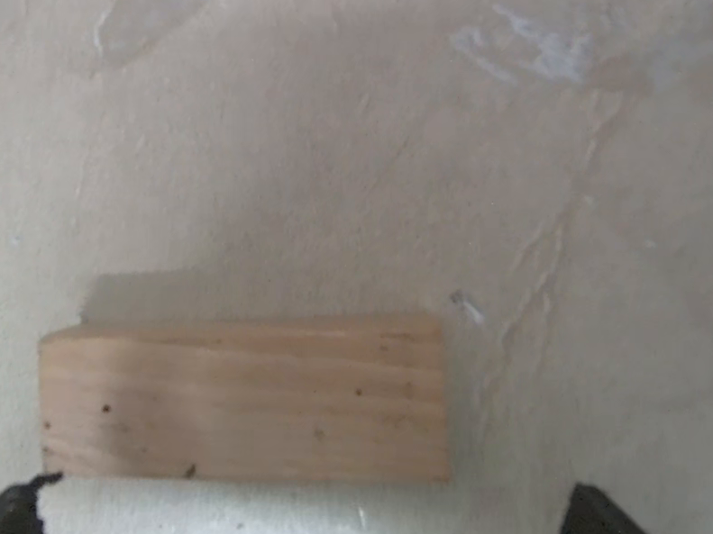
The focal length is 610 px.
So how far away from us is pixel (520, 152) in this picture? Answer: It's about 4.5 inches away.
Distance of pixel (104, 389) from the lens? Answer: Approximately 4.4 inches.
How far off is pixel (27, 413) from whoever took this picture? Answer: About 5.1 inches.
